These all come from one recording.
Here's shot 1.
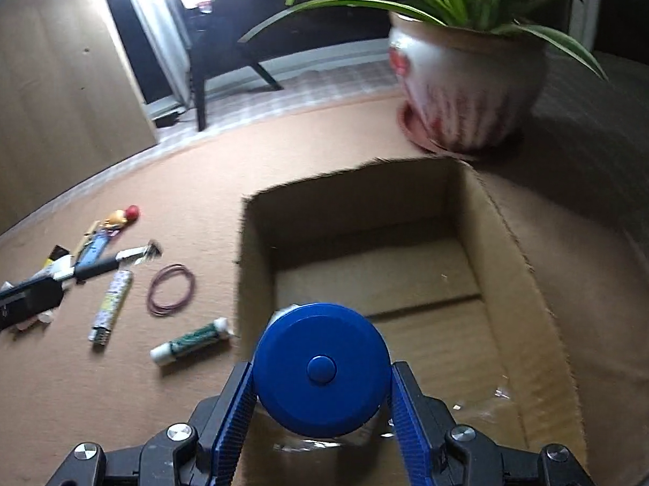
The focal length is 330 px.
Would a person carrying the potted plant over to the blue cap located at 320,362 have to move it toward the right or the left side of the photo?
Left.
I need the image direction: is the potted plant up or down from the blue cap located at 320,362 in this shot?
Up.
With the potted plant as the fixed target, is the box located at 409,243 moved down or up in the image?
Up.
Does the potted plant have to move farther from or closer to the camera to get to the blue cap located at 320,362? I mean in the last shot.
Closer.
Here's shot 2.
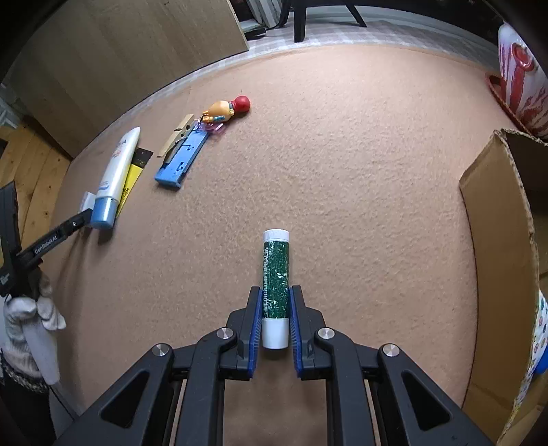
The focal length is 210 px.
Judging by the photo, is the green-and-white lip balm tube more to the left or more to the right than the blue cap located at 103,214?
Right.
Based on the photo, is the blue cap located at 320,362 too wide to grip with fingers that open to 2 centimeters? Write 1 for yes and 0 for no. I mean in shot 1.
1
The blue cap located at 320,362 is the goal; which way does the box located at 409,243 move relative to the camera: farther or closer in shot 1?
Closer.
